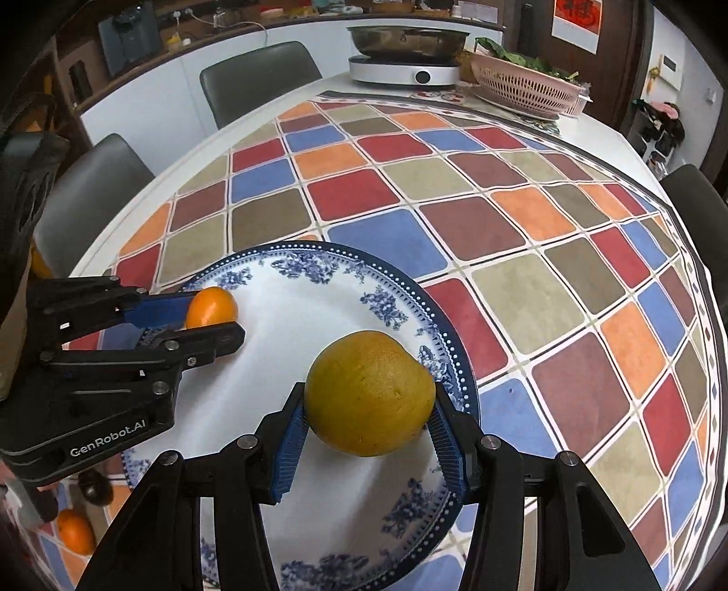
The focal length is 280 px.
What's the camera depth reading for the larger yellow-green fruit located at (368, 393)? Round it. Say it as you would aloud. Nine centimetres
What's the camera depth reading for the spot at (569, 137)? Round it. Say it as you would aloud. Thirty-four centimetres
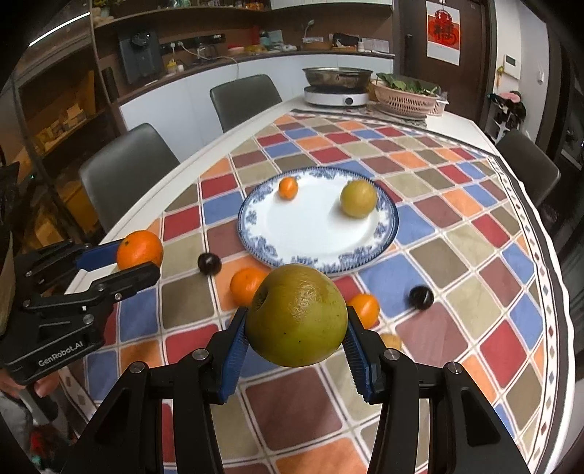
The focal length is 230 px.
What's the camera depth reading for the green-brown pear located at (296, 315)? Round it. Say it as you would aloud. Eight centimetres
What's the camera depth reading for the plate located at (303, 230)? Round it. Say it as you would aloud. Twenty-nine centimetres
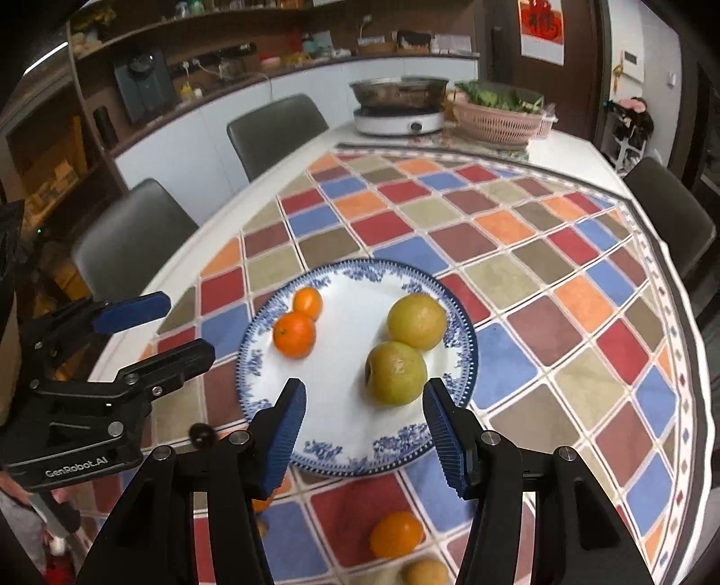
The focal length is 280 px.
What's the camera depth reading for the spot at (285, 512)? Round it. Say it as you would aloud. Seventeen centimetres
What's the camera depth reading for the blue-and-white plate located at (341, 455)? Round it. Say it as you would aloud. Eighteen centimetres
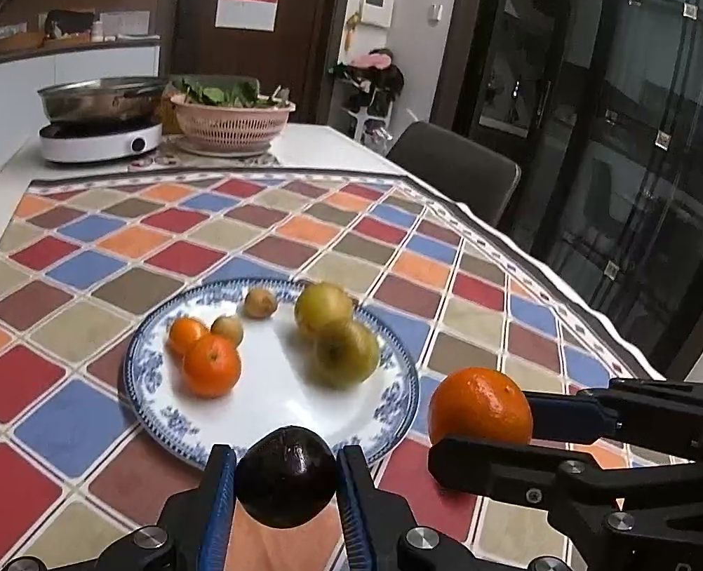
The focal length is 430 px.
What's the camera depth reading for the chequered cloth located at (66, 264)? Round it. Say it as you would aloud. Thirty-eight centimetres
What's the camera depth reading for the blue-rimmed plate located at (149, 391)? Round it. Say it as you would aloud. Twenty-six centimetres
